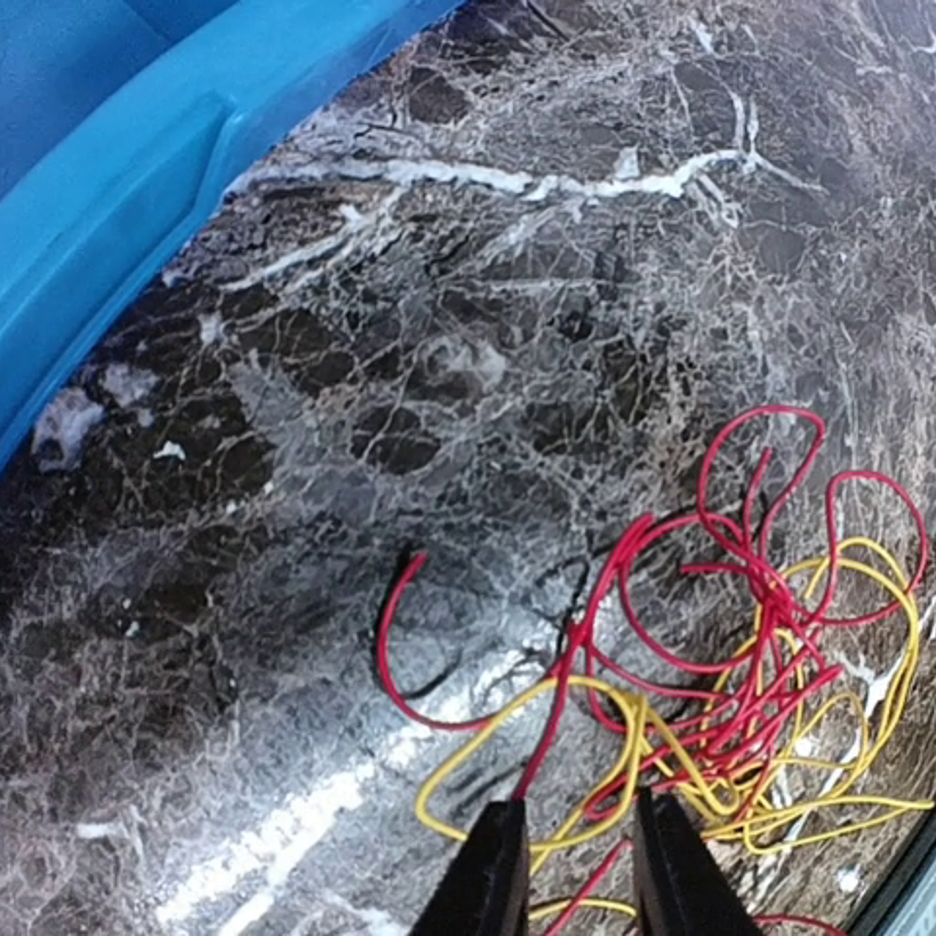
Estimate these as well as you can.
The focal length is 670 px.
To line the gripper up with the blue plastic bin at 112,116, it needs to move 5.8 centimeters left.
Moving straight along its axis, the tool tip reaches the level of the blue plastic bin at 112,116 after 1.0 centimeters.
